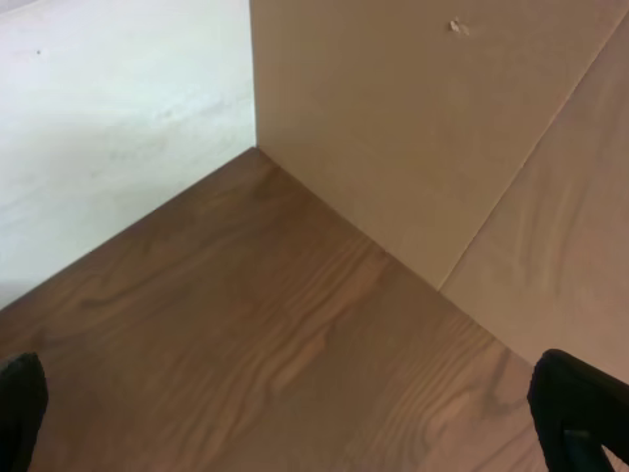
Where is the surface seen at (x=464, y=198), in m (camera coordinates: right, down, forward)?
(0.173, -0.043, 0.498)

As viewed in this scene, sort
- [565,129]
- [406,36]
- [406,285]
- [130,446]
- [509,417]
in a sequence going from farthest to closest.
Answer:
[406,285], [509,417], [130,446], [406,36], [565,129]

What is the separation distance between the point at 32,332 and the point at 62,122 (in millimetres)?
296

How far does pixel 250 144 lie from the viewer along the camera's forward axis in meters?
0.78

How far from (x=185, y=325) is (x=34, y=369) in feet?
1.72

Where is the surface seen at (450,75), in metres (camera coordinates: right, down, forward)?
(0.132, -0.156, 0.417)

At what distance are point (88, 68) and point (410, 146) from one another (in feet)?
1.24

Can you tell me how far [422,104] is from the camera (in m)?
0.46

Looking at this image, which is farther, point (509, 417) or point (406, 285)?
point (406, 285)

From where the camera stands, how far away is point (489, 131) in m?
0.42

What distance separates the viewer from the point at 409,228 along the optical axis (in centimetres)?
60.4

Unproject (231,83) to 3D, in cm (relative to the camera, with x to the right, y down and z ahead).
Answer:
(-12.7, -23.2, 64.0)

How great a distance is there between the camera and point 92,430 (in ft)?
1.66

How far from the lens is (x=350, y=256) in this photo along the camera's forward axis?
670 mm

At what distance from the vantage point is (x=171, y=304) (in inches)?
23.82

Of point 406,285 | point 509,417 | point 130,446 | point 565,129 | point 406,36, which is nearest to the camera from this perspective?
point 565,129

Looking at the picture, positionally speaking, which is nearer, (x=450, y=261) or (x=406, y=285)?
(x=450, y=261)

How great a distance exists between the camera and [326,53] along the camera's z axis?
516 mm

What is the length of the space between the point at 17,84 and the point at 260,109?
0.36m

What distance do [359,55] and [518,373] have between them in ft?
1.52

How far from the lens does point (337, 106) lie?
561 mm

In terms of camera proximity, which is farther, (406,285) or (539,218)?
(406,285)

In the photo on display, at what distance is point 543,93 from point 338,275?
372 millimetres
